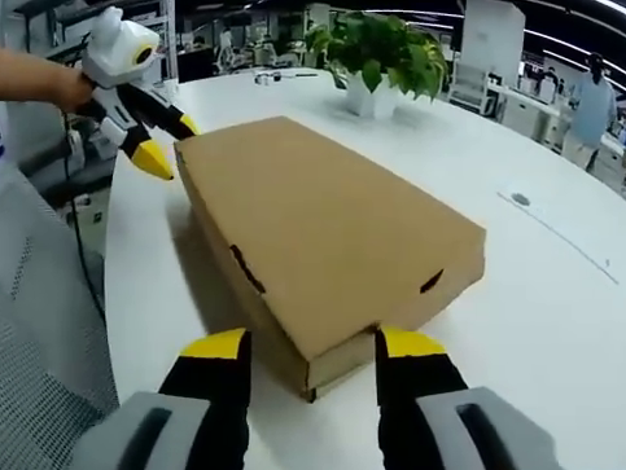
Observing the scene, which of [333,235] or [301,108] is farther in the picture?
[301,108]

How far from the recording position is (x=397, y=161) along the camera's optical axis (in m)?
0.463

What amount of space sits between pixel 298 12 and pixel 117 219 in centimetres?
680.6

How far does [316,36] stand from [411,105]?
435mm

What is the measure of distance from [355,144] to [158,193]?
0.373 m

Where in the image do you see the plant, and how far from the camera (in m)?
(381, 56), 0.522 m

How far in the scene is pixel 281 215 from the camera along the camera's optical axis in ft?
0.541

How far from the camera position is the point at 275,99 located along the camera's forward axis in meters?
0.820

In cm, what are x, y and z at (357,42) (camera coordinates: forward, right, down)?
(50.9, 10.3, -44.1)

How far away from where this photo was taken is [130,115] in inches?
8.28

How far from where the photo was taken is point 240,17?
4.665m

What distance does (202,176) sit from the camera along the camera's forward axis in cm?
20.1

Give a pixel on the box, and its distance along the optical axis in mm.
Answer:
(323, 231), 155 mm

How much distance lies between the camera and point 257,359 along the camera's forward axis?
0.192 meters

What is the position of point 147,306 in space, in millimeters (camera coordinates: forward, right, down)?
(218, -156, 70)

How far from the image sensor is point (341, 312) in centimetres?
11.6

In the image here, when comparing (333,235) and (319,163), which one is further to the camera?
(319,163)

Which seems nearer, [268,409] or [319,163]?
[268,409]

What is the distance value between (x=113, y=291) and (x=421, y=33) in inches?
30.76
